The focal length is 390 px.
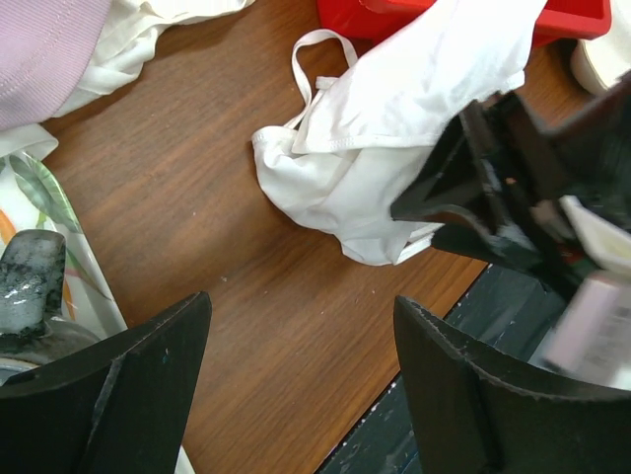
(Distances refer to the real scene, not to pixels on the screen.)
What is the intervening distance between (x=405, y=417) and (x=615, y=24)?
1.680ft

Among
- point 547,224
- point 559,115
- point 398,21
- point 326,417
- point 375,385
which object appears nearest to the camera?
point 547,224

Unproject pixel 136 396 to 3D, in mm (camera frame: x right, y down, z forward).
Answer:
(-43, 36, 88)

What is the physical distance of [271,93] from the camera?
0.892ft

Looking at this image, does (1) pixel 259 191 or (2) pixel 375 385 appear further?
(2) pixel 375 385

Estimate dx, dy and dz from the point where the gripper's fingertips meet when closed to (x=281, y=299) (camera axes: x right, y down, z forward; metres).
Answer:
(-0.020, 0.018, 0.124)

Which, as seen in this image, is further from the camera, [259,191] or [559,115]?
[559,115]

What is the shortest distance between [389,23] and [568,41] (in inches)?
12.83

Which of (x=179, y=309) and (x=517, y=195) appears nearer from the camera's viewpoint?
(x=179, y=309)

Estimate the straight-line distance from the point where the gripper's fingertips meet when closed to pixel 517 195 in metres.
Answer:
0.109

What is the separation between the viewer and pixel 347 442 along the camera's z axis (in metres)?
0.293

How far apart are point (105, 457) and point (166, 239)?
0.174 m

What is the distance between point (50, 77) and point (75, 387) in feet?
0.490

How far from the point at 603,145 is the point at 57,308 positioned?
0.831ft

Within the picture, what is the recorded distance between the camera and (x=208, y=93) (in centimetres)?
25.0

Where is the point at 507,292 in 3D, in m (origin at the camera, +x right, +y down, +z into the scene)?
(0.187, 0.053, 0.386)

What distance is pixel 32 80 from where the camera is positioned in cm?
15.3

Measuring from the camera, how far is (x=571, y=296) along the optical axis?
0.583 ft

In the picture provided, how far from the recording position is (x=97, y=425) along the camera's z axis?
0.073 metres

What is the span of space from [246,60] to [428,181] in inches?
5.89

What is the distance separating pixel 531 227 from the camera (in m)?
0.163

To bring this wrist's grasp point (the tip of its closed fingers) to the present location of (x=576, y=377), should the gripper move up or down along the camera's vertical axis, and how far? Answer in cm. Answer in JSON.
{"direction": "down", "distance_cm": 2.0}

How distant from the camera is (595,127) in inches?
6.02

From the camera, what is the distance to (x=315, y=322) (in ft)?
0.933

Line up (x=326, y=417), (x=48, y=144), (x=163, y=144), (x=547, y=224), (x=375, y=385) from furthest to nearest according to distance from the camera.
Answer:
(x=375, y=385)
(x=326, y=417)
(x=163, y=144)
(x=48, y=144)
(x=547, y=224)

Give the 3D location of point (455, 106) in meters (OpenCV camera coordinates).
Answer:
(0.083, -0.084, 0.239)

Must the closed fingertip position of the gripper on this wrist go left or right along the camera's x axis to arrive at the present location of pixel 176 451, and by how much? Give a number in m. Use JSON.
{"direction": "left", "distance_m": 0.035}
